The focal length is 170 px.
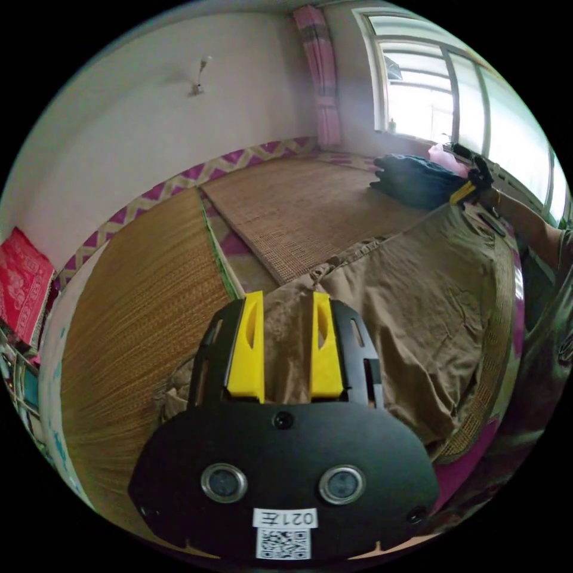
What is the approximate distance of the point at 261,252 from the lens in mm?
489

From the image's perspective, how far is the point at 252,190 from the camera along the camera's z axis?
0.907 metres

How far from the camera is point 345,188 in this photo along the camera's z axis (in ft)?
2.495

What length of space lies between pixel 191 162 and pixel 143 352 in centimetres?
191.7

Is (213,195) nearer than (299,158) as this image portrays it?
Yes

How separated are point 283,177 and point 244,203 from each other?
453mm

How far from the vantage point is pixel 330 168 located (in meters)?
1.081

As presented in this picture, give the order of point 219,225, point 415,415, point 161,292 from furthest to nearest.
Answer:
1. point 219,225
2. point 161,292
3. point 415,415

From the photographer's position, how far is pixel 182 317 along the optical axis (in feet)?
1.163

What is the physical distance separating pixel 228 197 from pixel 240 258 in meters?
0.642

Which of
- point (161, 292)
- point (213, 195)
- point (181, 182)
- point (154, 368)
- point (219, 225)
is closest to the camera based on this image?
point (154, 368)

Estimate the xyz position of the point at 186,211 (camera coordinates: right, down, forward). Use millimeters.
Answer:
(-631, -482, 844)

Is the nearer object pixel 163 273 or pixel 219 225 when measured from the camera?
pixel 163 273

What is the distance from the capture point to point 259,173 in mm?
1191

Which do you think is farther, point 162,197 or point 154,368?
point 162,197

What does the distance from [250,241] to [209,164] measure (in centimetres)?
166.2

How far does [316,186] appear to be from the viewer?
81.4 centimetres

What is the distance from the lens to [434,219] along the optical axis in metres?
0.524

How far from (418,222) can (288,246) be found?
0.522m

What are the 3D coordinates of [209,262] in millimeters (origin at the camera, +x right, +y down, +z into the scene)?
(-241, -84, 468)

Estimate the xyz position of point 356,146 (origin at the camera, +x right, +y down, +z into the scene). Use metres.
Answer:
(0.783, -1.728, 1.483)

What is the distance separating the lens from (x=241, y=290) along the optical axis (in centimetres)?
39.6

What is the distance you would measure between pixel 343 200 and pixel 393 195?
0.270 metres
